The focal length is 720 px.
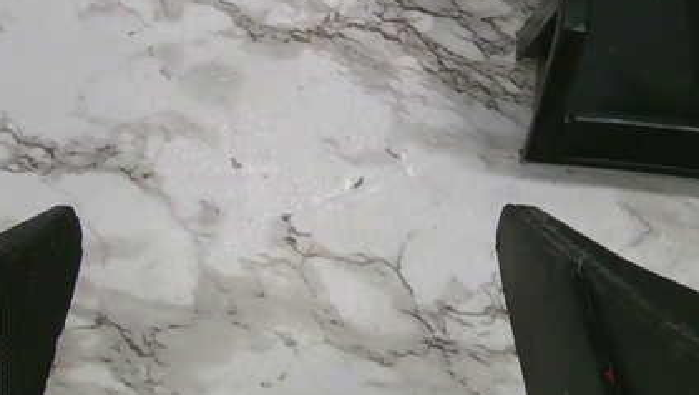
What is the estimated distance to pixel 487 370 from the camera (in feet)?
1.029

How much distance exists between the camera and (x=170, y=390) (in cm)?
31.5

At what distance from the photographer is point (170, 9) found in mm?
330

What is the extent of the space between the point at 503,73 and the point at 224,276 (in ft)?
0.506

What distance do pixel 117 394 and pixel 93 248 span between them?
6.4 centimetres

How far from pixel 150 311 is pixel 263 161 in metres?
0.082

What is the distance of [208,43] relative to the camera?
0.329 m

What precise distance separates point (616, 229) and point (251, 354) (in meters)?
0.167

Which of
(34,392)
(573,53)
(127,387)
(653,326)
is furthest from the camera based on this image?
(127,387)

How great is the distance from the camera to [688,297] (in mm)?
97

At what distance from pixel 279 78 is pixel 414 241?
3.74 inches

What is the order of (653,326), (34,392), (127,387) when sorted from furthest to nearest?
(127,387), (34,392), (653,326)

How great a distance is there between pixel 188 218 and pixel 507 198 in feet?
0.464

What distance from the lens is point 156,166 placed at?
0.324 metres

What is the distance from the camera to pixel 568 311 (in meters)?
0.113

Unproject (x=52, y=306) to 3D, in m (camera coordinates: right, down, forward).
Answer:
(-0.055, 0.020, 0.133)

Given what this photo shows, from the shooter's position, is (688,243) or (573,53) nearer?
(573,53)

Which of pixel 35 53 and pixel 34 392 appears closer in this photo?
pixel 34 392

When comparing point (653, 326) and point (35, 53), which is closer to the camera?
point (653, 326)

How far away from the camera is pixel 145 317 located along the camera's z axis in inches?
12.50

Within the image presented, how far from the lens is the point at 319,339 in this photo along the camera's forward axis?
316mm

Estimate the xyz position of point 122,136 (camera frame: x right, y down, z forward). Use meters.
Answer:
(-0.104, -0.028, 0.325)

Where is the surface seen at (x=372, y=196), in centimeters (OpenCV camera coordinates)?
(1.0, -0.1, 32.1)
